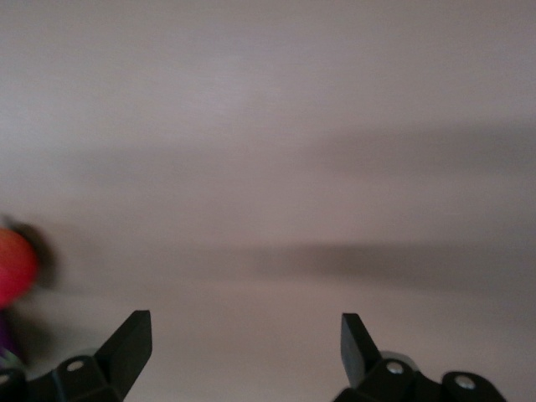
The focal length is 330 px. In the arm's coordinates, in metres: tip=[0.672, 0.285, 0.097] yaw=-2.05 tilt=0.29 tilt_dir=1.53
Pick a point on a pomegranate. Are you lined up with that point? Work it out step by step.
Pomegranate: at (14, 268)
Where the gripper would land: (287, 250)
Offset right in the image ~ -0.246 m
Offset up in the image ~ -0.029 m
Image right, in the arm's axes = (cos(yaw), sin(yaw)) = (cos(-2.05), sin(-2.05)) = (-0.461, -0.887)
Image up, in the arm's axes = (-sin(yaw), cos(yaw)) = (0.887, -0.461)
Move = offset right * image right + offset up * image up = -0.246 * (-0.461, -0.887) + (-0.029) * (0.887, -0.461) = (0.088, 0.232) m
New position = tip + move = (0.672, 0.285) + (0.088, 0.232) = (0.760, 0.517) m
Length of the move = sqrt(0.088**2 + 0.232**2) = 0.248 m
Lined up (within 0.02 m)? 0.248 >= 0.02, so no
